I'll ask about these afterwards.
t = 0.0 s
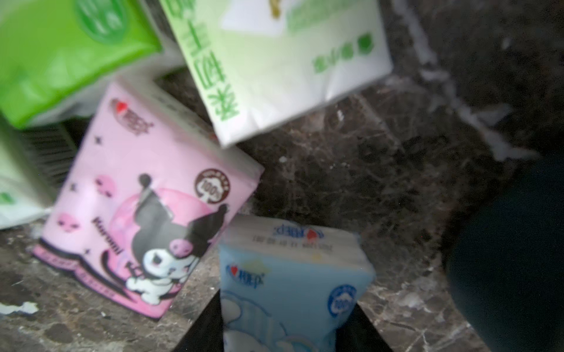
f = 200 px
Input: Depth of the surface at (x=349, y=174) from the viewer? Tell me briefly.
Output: Roughly 0.092 metres from the viewpoint.
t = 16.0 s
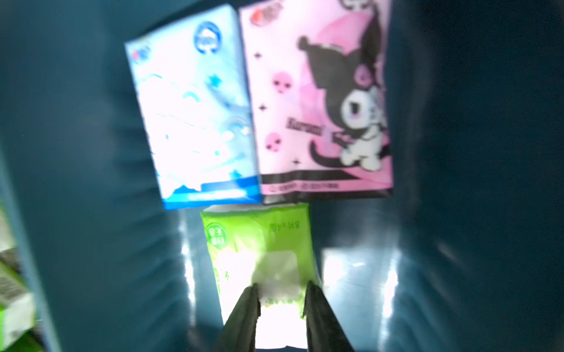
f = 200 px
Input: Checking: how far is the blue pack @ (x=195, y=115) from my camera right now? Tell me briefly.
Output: Somewhere near 0.085 metres.
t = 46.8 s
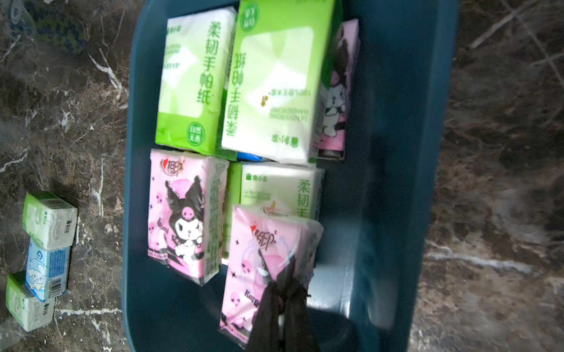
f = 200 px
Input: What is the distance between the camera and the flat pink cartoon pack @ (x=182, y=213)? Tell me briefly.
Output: Roughly 0.119 metres from the viewpoint.
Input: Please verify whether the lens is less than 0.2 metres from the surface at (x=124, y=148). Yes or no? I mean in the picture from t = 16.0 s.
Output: Yes
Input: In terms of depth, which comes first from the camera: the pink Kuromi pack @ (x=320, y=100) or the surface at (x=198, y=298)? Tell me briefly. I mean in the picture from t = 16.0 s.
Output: The closer one is the pink Kuromi pack @ (x=320, y=100).
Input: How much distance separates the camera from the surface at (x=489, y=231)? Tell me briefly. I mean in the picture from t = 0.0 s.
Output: Around 0.081 metres.
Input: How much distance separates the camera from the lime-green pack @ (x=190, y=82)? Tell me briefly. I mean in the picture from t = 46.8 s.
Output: 0.114 metres or so.
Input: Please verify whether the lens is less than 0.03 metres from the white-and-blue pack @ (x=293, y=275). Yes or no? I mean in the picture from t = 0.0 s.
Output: No
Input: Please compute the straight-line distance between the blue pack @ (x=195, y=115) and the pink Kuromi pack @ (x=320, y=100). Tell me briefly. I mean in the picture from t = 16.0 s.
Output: They're about 0.052 metres apart.
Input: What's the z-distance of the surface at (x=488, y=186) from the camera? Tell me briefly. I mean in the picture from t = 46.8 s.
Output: Depth: 0.115 metres.
